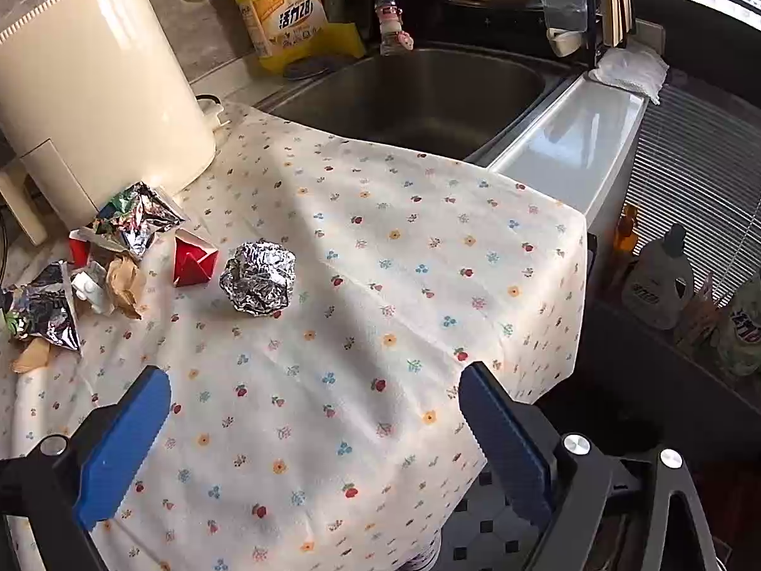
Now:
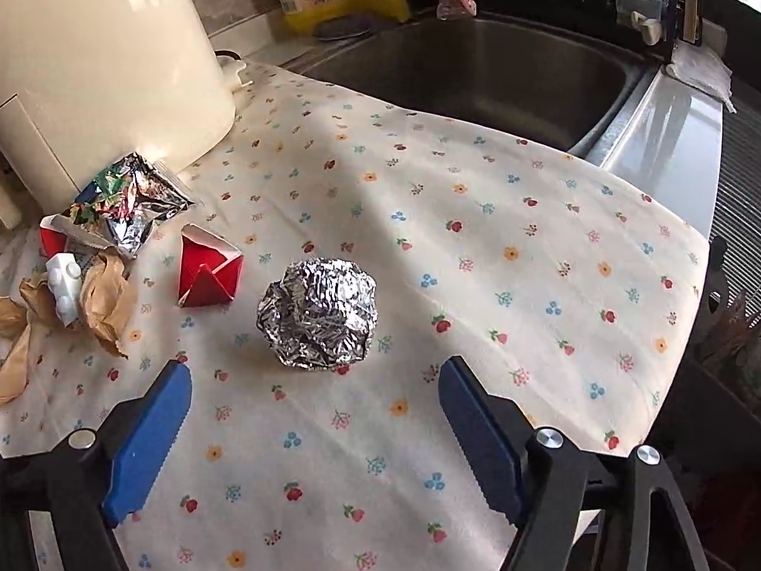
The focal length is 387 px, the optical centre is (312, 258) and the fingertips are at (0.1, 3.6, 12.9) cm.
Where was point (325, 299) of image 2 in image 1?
[256, 263]
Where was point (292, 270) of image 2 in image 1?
[239, 248]
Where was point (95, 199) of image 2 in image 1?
[112, 216]
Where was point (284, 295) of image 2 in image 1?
[236, 265]
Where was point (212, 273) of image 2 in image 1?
[197, 263]
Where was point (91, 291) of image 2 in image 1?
[113, 276]
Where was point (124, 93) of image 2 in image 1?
[130, 137]
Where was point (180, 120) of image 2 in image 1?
[172, 155]
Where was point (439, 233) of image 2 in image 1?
[345, 225]
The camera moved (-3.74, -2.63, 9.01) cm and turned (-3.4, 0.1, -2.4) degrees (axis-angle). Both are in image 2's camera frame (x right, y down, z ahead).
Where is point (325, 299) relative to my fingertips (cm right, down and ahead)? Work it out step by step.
Match in image 1: (256, 263)
Lens distortion: small
Corrected for the turn = (256, 263) rotated by (3.4, -0.1, 2.4) degrees = (256, 238)
Disparity in x = 256 - 325 = -69 px
Pixels from centre = 256 - 312 = -56 px
Depth = (focal length * move right - pixels from centre * move ahead) / disparity = (387 * (-3.74) - (-56) * 9.01) / (-69) = (-1447.38 - (-504.56)) / (-69) = -942.82 / (-69) = 13.7 cm
Right of the camera = (x - centre x) * depth / focal length = (325 - 312) * 13.7 / 387 = 0.5 cm
Down from the camera = (y - centre y) * depth / focal length = (299 - 258) * 13.7 / 387 = 1.5 cm
Offset = (right, down, depth) - fingertips = (0.5, 1.5, 13.7) - (0.1, 3.6, 12.9) = (0.4, -2.1, 0.8) cm
Between the fingers? no
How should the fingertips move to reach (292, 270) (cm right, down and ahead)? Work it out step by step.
Match in image 1: (239, 248)
Lens distortion: small
Corrected for the turn = (239, 248) rotated by (3.4, -0.1, 2.4) degrees = (239, 222)
Disparity in x = 239 - 292 = -53 px
Pixels from centre = 239 - 312 = -73 px
Depth = (focal length * move right - pixels from centre * move ahead) / disparity = (387 * (-3.74) - (-73) * 9.01) / (-53) = (-1447.38 - (-657.73)) / (-53) = -789.65 / (-53) = 14.9 cm
Right of the camera = (x - centre x) * depth / focal length = (292 - 312) * 14.9 / 387 = -0.8 cm
Down from the camera = (y - centre y) * depth / focal length = (270 - 258) * 14.9 / 387 = 0.5 cm
Offset = (right, down, depth) - fingertips = (-0.8, 0.5, 14.9) - (0.1, 3.6, 12.9) = (-0.9, -3.1, 2.0) cm
Between the fingers? no
